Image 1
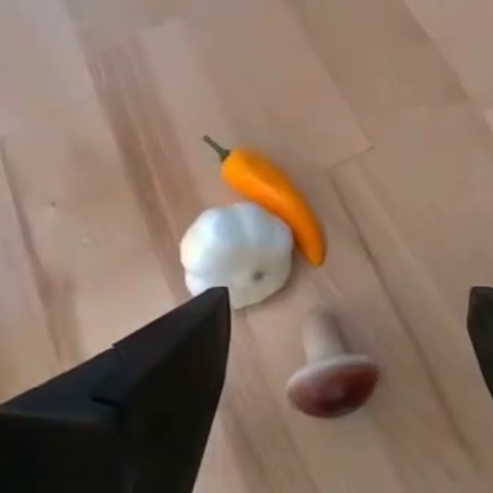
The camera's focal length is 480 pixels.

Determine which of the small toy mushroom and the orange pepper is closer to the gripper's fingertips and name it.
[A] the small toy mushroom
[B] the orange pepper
[A]

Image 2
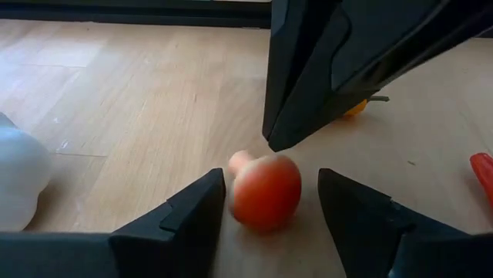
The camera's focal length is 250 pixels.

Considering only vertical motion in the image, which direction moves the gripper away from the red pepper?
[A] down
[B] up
[A]

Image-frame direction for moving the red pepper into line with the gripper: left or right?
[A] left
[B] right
[A]

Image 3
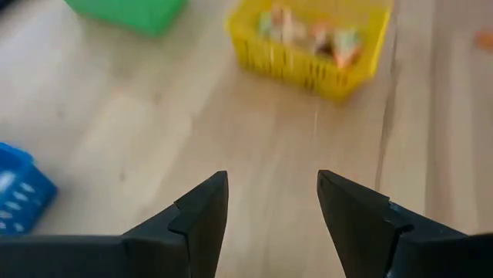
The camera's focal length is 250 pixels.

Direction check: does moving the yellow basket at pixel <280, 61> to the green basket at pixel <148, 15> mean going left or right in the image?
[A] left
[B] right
[A]

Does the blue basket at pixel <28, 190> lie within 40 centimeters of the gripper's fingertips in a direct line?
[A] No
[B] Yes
[B]

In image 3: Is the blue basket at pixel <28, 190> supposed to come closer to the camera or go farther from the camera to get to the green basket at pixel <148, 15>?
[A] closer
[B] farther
[B]

